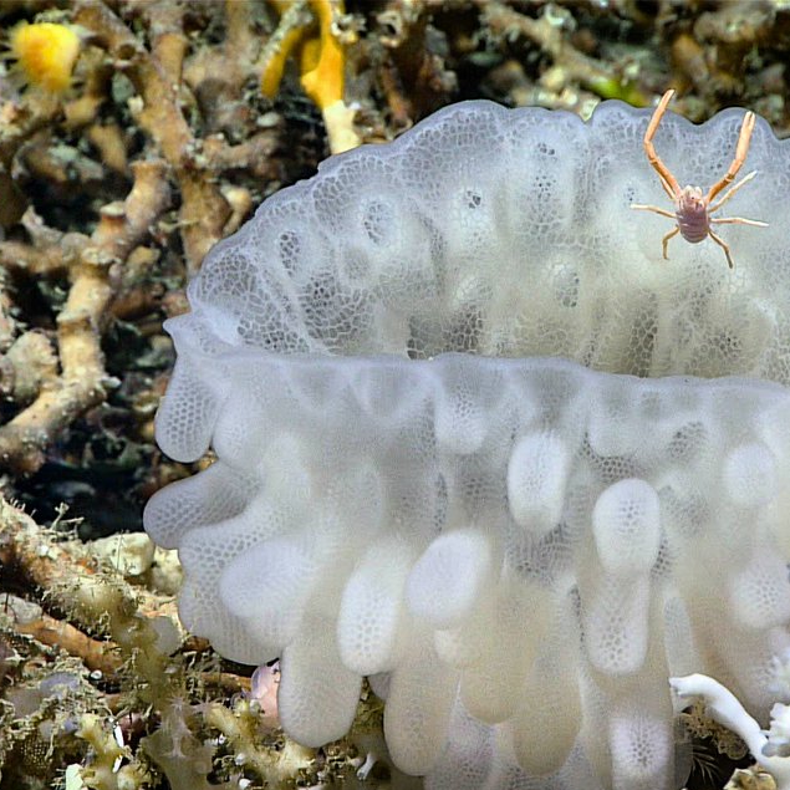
Based on this photo, what's the distance between the squat lobster located at (694, 195) and the white vase-shaped sponge located at (540, 443)? 12.3 cm
How much distance separates the camera from the white vase-shaped sponge located at (540, 443)? 37.2 cm
Give the depth of the squat lobster relative to the camera. 45.6 cm
Estimate the true distance between the spot at (617, 146) and the spot at (582, 188). 1.8 cm
Which is more close to camera, the spot at (524, 587) or the spot at (66, 91)? the spot at (524, 587)
Looking at this photo, what's the depth of the spot at (582, 188)? 48.2 cm
Estimate depth: the spot at (617, 146). 47.4 cm
